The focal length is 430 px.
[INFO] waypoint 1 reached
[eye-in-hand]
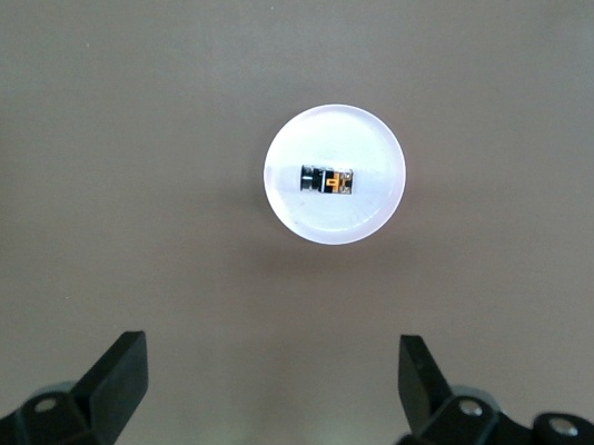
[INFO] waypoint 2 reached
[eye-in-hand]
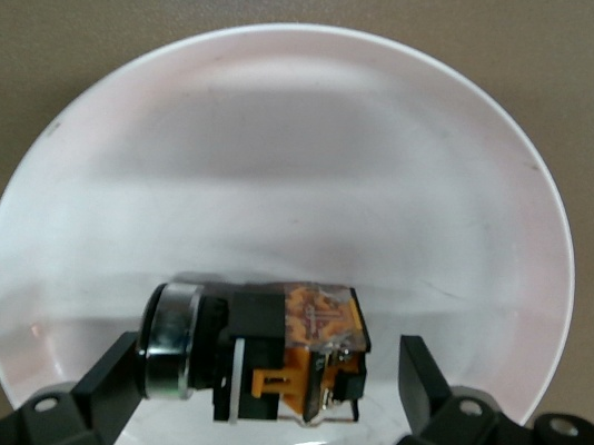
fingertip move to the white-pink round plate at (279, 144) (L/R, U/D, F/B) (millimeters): 3 to the right; 76 up; 18 back
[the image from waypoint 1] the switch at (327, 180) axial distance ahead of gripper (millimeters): 413
